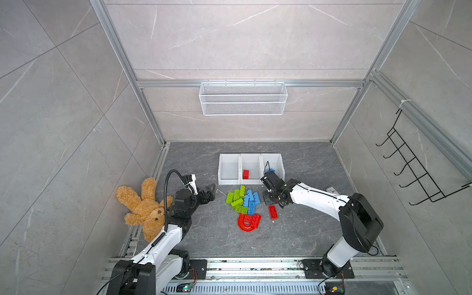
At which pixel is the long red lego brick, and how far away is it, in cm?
(273, 211), 90.2 cm
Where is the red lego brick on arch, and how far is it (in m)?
(255, 220), 0.861 m
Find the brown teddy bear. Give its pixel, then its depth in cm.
(147, 213), 82.5 cm
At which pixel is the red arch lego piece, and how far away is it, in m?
(243, 226), 0.863 m
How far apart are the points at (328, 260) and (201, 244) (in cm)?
52.6
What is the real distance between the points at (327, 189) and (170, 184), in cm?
87.2
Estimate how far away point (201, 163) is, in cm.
111.3
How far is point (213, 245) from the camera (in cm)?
81.4
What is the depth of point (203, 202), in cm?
77.7
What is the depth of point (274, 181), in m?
0.71
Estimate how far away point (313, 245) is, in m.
0.81
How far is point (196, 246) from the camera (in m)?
0.81
